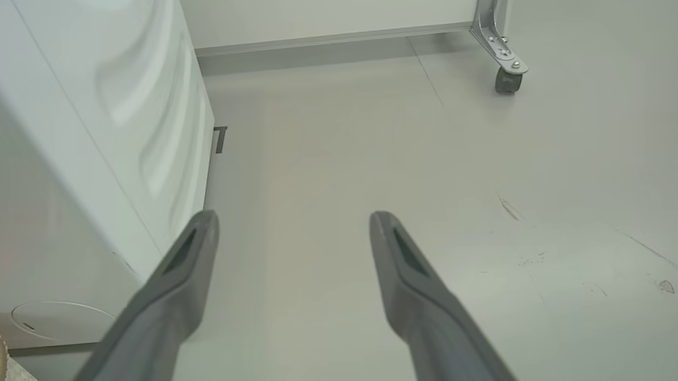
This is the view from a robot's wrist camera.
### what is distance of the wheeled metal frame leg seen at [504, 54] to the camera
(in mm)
858mm.

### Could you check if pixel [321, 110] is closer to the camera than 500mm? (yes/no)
No.

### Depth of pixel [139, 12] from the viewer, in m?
0.437m.

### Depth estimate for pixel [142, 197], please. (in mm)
379mm.

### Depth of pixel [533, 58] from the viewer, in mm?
965mm.

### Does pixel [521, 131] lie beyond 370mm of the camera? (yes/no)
Yes.

